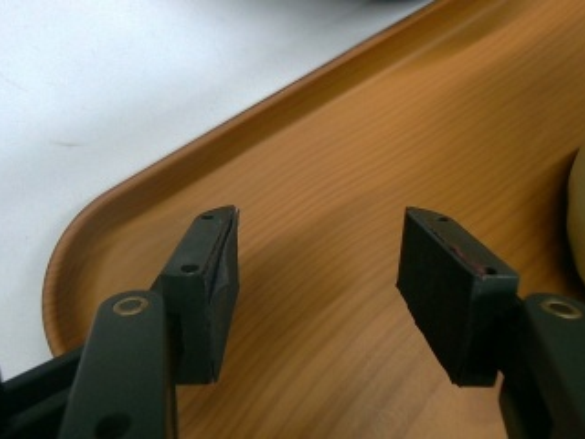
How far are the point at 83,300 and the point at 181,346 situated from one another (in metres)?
0.09

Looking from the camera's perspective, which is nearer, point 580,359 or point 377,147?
point 580,359

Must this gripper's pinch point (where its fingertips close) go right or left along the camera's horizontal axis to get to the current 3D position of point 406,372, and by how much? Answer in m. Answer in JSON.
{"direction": "right", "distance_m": 0.040}

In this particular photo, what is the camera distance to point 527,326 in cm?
6.9

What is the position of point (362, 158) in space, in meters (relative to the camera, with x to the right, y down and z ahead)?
(0.035, -0.030, 0.198)

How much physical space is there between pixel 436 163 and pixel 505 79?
74 millimetres

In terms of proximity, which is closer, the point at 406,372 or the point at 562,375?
the point at 562,375

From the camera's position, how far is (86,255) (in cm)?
15.3

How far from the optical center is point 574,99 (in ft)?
0.77

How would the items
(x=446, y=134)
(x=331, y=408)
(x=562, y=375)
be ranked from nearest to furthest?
(x=562, y=375), (x=331, y=408), (x=446, y=134)

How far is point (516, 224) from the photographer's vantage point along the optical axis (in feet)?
0.67

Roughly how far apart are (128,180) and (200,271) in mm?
102

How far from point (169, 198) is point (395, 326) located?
111 mm

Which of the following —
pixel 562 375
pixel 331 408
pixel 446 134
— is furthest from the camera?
pixel 446 134

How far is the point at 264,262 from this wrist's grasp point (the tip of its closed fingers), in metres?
0.07

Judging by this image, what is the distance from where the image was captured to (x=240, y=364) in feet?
0.51

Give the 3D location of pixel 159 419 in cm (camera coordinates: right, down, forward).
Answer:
(-1.6, 2.4, 4.7)

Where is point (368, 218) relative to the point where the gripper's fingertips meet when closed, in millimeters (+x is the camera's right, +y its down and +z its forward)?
(29, -2, 76)

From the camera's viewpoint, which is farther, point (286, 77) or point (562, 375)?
point (286, 77)

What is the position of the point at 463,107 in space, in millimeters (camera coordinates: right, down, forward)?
(94, -62, 220)

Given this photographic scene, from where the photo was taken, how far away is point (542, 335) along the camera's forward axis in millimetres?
65

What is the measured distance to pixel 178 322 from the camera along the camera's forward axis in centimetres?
7.5

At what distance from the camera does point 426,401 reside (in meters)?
0.16

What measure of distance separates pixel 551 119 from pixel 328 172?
0.14m

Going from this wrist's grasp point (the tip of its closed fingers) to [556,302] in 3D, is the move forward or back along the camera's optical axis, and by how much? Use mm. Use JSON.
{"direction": "back", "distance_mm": 40}

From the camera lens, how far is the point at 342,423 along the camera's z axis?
0.15 metres

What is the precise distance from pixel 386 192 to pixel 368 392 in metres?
0.09
